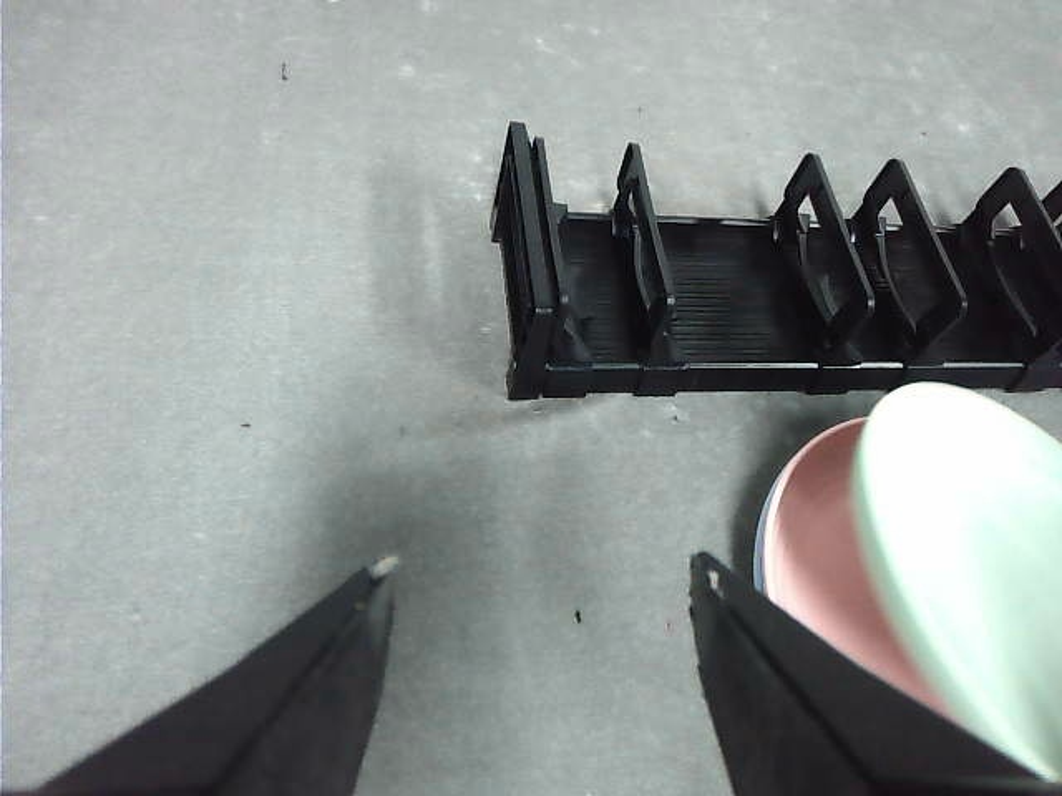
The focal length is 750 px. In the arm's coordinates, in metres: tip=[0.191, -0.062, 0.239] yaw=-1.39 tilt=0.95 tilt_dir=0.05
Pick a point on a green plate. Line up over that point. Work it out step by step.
Green plate: pixel (971, 564)
Going straight down, the gripper lands at: (451, 769)
Gap right in the image: about 0.203 m
Gap up in the image: about 0.070 m
Image right, in the arm's axes = (cos(yaw), sin(yaw)) = (cos(-1.39), sin(-1.39)) = (0.180, -0.984)
Image up, in the arm's axes = (-sin(yaw), cos(yaw)) = (0.984, 0.180)
Move = gap right * image right + gap up * image up = 0.203 * (0.180, -0.984) + 0.070 * (0.984, 0.180) = (0.105, -0.187) m
Target = tip + move = (0.191, -0.062) + (0.105, -0.187) = (0.296, -0.249) m
Distance to move = sqrt(0.105^2 + (-0.187)^2) = 0.214 m
Lined up already (within 0.02 m)? 0.214 >= 0.02, so no
